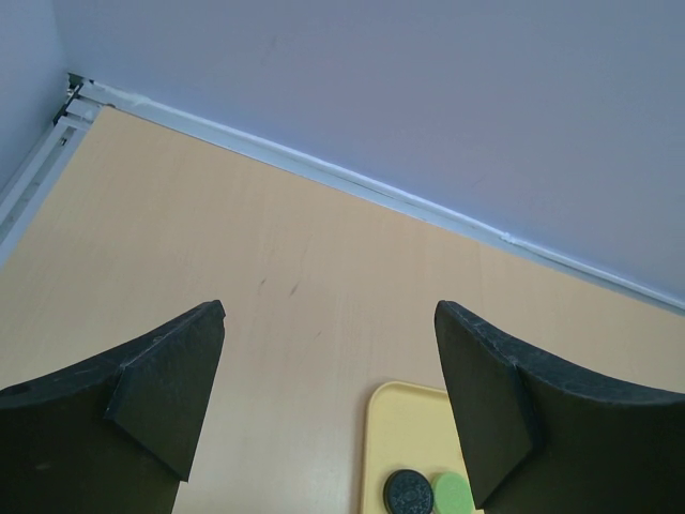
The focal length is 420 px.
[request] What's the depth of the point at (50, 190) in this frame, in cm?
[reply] approx. 40.5 cm
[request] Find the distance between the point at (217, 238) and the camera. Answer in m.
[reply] approx. 0.444 m
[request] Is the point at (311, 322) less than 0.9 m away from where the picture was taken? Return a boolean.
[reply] true
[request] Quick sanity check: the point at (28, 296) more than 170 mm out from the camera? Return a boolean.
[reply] true
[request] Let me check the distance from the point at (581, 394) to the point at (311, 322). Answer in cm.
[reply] approx. 38.6 cm
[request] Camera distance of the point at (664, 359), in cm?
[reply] approx. 64.6 cm
